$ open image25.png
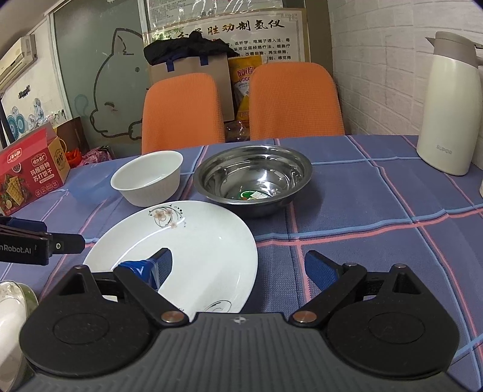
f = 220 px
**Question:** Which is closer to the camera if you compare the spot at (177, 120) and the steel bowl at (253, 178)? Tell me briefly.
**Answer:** Looks like the steel bowl at (253, 178).

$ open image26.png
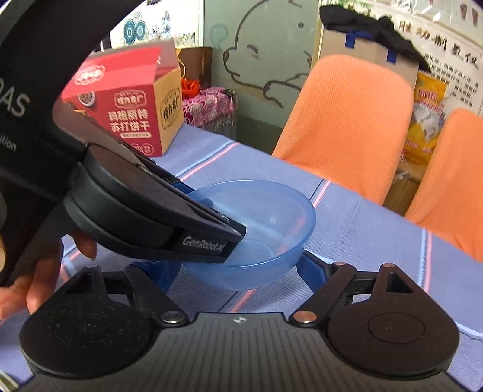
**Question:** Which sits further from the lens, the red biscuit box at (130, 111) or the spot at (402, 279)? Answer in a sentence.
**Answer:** The red biscuit box at (130, 111) sits farther back.

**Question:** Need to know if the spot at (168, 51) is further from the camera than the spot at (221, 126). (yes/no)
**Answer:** No

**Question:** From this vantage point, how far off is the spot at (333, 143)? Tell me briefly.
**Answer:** Looks like 647mm.

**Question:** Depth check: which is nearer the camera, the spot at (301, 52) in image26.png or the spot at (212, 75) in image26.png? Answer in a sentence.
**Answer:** The spot at (301, 52) in image26.png is closest.

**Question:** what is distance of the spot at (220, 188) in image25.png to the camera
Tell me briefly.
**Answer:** 290mm from the camera.

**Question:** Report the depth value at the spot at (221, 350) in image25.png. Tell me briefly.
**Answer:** Maybe 43mm.

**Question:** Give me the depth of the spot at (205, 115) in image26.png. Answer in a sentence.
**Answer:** The camera is 1178mm from the spot at (205, 115) in image26.png.

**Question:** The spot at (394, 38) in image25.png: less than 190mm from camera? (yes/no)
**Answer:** No

